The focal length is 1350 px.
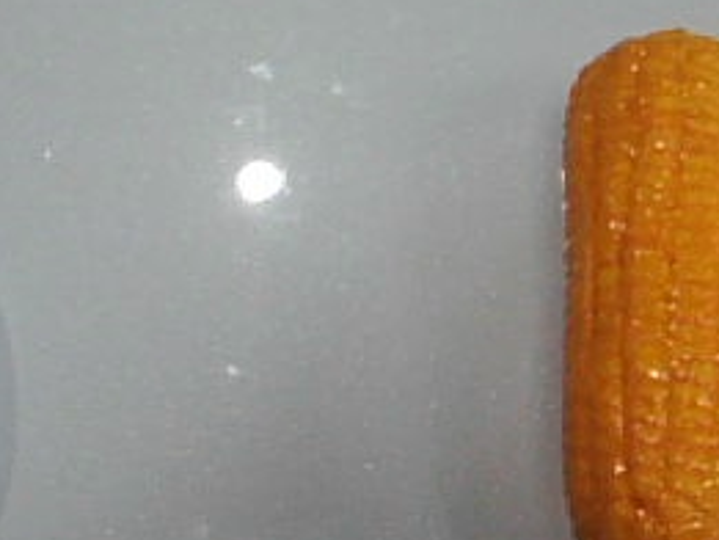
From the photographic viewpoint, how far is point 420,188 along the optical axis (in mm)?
350

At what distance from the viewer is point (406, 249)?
1.126ft

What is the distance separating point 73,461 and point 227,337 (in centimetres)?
4.8

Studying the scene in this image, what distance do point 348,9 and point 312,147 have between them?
44 millimetres

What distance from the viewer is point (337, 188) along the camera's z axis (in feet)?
1.161

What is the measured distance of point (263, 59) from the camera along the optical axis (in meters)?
0.376

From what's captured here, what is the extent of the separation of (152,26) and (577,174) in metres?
0.145

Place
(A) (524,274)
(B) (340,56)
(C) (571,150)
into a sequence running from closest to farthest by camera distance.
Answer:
(C) (571,150) < (A) (524,274) < (B) (340,56)

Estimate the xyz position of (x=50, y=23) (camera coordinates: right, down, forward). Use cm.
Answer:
(-8.7, -6.9, 39.2)

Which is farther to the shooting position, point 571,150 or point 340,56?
point 340,56

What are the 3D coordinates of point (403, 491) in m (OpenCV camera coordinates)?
(0.010, 0.052, 0.315)

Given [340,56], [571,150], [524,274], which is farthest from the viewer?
[340,56]

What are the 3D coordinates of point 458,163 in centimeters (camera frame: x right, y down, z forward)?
(2.6, -2.7, 35.2)

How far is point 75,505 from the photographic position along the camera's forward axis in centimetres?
32.7

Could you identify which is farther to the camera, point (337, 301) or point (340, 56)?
point (340, 56)

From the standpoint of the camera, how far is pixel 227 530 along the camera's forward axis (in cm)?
31.8

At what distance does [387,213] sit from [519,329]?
47 mm

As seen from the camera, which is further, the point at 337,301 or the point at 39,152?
the point at 39,152

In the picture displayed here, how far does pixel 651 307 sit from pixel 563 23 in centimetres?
11.5

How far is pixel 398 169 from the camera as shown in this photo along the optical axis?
0.354 meters

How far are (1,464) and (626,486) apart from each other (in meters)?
0.156

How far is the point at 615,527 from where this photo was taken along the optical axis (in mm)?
266

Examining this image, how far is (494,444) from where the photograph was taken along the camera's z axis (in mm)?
317
